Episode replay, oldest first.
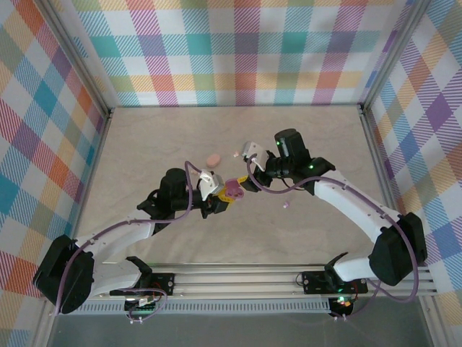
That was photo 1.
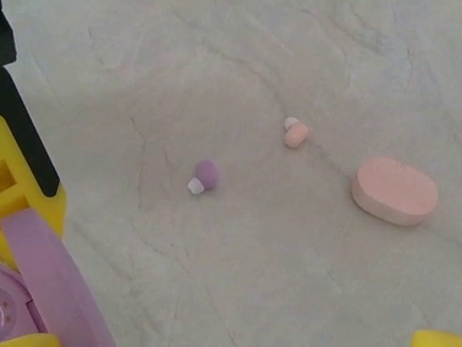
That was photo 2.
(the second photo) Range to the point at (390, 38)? 458 mm, roughly.
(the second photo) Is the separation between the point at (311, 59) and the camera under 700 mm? Yes
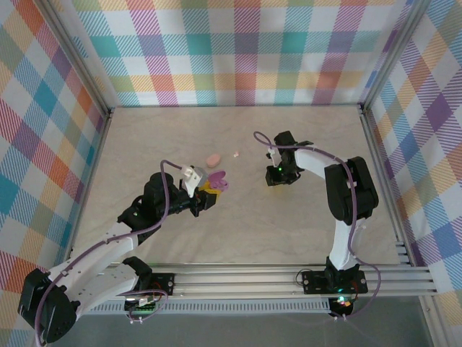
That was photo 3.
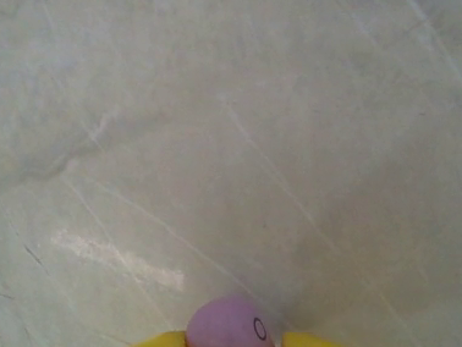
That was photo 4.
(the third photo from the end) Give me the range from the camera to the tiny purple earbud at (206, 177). Its depth is about 359 mm.
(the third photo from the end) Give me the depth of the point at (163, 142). Somewhere near 378 mm.
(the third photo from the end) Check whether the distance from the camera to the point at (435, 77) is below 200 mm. No
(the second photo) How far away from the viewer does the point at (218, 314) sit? Approximately 311 mm.
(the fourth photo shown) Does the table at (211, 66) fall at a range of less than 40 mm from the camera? No
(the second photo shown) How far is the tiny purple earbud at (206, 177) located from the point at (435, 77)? Just about 236 mm.
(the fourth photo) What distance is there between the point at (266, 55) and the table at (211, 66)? Best guess: 10 mm.
